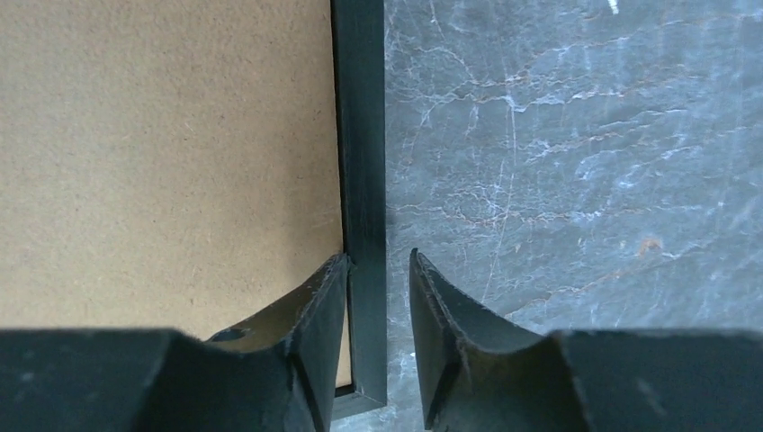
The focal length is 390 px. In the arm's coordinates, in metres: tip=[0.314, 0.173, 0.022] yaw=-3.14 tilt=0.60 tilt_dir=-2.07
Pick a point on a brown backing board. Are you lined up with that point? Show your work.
Brown backing board: pixel (170, 209)
Where the gripper would land, going straight down: (367, 248)
Offset right in the image ≈ -0.068 m
Offset up in the image ≈ 0.026 m
Image right, in the arm's axes = (cos(yaw), sin(yaw)) = (cos(-3.14), sin(-3.14)) = (-1.000, -0.002)
Image up, in the arm's axes = (-sin(yaw), cos(yaw)) = (0.002, -1.000)
Move = offset right · image right + offset up · image up = -0.068 · (-1.000, -0.002) + 0.026 · (0.002, -1.000) = (0.068, -0.026) m
Target = tip + move = (0.314, 0.173) + (0.068, -0.026) = (0.382, 0.147) m
Distance to move = √(0.068² + (-0.026)²) = 0.073 m
Lined up (within 0.02 m)? 0.073 ≥ 0.02, so no
